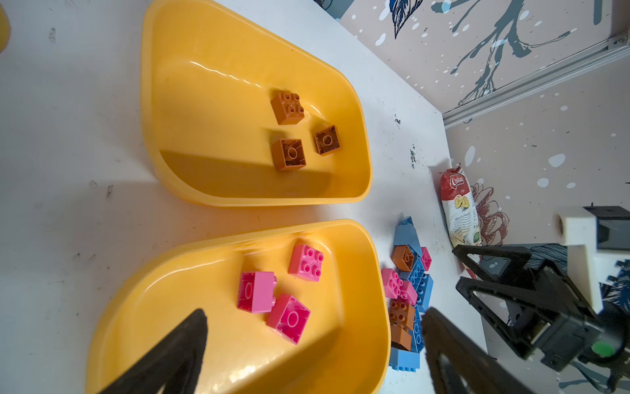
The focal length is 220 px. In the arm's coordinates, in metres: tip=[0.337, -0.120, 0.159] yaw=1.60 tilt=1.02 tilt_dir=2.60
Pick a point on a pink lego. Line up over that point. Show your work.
Pink lego: pixel (287, 319)
Where the gripper would land: (208, 295)
Gap right in the image: about 0.068 m
Gap up in the image: about -0.022 m
Image right, in the arm's axes = (cos(yaw), sin(yaw)) = (cos(1.60), sin(1.60)) = (-0.029, 1.000)
Image up, in the arm's axes = (-sin(yaw), cos(yaw)) = (-1.000, -0.029)
Move = gap right * image right + gap up * image up = 0.068 * (-0.029, 1.000) + (-0.022) * (-1.000, -0.029) = (0.020, 0.069) m
Target = tip + move = (0.337, -0.120) + (0.020, 0.069) = (0.357, -0.051) m
Distance to move = sqrt(0.020^2 + 0.069^2) = 0.072 m
Lined up before the move (within 0.02 m)? 0.072 >= 0.02, so no
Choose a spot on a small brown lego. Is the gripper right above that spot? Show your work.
Small brown lego: pixel (287, 151)
Where the gripper would land: (208, 295)
Gap right in the image: about 0.059 m
Gap up in the image: about 0.144 m
Image right, in the arm's axes = (cos(yaw), sin(yaw)) = (cos(1.60), sin(1.60)) = (-0.029, 1.000)
Image up, in the arm's axes = (-sin(yaw), cos(yaw)) = (-1.000, -0.029)
Move = gap right * image right + gap up * image up = 0.059 * (-0.029, 1.000) + 0.144 * (-1.000, -0.029) = (-0.146, 0.055) m
Target = tip + move = (0.337, -0.120) + (-0.146, 0.055) = (0.191, -0.065) m
Distance to move = sqrt((-0.146)^2 + 0.055^2) = 0.156 m
Lined up (within 0.02 m)? 0.156 >= 0.02, so no
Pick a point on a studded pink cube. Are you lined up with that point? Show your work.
Studded pink cube: pixel (307, 257)
Where the gripper would land: (208, 295)
Gap right in the image: about 0.095 m
Gap up in the image: about 0.033 m
Image right, in the arm's axes = (cos(yaw), sin(yaw)) = (cos(1.60), sin(1.60)) = (-0.029, 1.000)
Image up, in the arm's axes = (-sin(yaw), cos(yaw)) = (-1.000, -0.029)
Move = gap right * image right + gap up * image up = 0.095 * (-0.029, 1.000) + 0.033 * (-1.000, -0.029) = (-0.036, 0.094) m
Target = tip + move = (0.337, -0.120) + (-0.036, 0.094) = (0.301, -0.026) m
Distance to move = sqrt((-0.036)^2 + 0.094^2) = 0.101 m
Lined up (within 0.02 m)? 0.101 >= 0.02, so no
